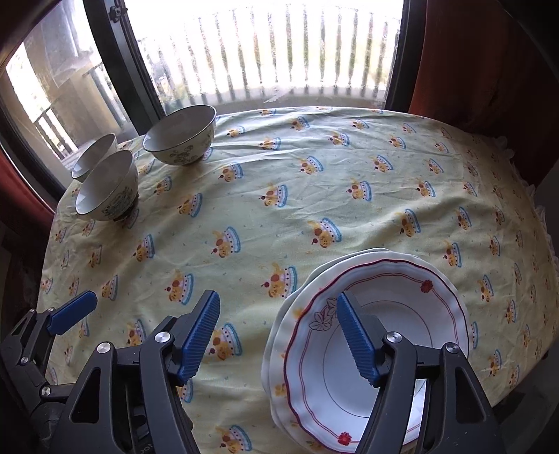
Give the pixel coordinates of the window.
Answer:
(265, 52)

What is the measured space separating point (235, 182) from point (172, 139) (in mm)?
153

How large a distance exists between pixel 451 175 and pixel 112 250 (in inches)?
22.73

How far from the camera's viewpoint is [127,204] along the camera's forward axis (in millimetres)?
255

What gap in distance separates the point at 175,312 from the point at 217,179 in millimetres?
186

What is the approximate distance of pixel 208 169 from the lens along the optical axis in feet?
1.010

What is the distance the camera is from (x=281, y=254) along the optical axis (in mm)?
237

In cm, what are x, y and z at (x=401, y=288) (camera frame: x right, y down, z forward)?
(11.2, 4.5, 16.8)

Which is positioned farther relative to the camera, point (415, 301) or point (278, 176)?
point (278, 176)

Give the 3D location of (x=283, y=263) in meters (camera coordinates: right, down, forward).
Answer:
(0.007, 0.027, 0.232)

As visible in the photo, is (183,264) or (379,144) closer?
(183,264)

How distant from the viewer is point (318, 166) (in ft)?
0.977

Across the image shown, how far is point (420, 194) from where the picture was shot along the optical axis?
26.4 centimetres

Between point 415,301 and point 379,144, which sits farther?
point 379,144

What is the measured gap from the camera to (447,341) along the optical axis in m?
0.141

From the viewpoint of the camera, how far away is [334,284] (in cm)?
16.4

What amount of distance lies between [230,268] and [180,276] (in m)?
0.062

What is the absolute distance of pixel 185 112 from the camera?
0.996 ft
